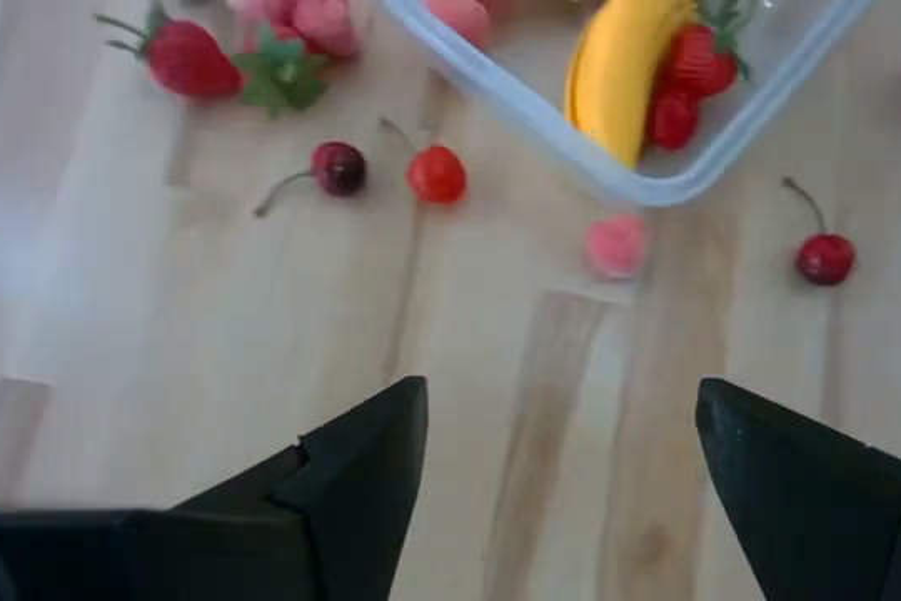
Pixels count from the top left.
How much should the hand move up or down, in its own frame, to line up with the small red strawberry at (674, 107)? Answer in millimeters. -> Move the gripper 56 millimeters up.
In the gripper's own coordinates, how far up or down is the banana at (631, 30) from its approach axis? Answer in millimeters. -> Approximately 86 millimeters up.
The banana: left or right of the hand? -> The banana? right.
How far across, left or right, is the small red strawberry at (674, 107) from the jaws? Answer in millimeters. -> Approximately 57 millimeters right.
